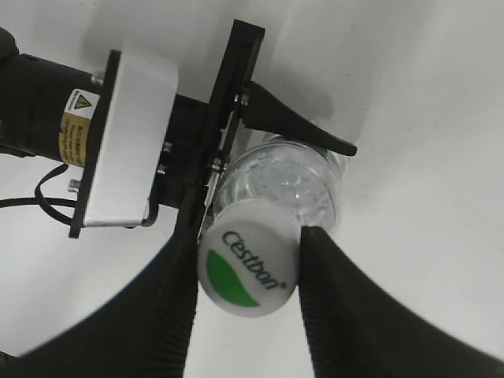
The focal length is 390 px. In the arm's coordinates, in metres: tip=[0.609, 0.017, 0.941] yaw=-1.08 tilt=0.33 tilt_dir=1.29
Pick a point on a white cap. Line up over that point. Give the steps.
White cap: at (248, 268)
Spot straight below the gripper: (250, 255)
Error right in the picture ≈ -0.001 m
Error up in the picture ≈ -0.004 m
Picture right, in the arm's axes = (cos(yaw), sin(yaw)) = (cos(-1.08), sin(-1.08)) = (0.471, -0.882)
Picture up, in the arm's axes = (-sin(yaw), cos(yaw)) = (0.882, 0.471)
Move = error right × picture right + error up × picture up = -0.001 × (0.471, -0.882) + (-0.004) × (0.882, 0.471) = (-0.004, -0.001) m
New position = tip + move = (0.609, 0.017) + (-0.004, -0.001) = (0.605, 0.016) m
Distance to move = √((-0.004)² + (-0.001)²) = 0.004 m
Lined up to begin with (within 0.02 m)? 0.004 < 0.02, so yes
